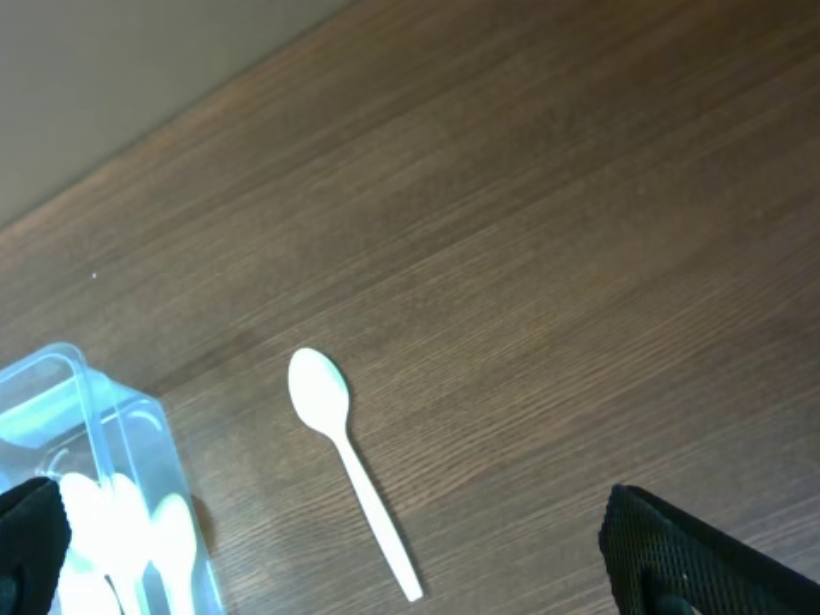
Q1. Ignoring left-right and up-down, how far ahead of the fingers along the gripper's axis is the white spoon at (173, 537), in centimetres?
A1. 18.8

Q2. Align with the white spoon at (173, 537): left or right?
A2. left

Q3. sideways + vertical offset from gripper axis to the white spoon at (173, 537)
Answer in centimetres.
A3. left by 10.4; down by 21.1

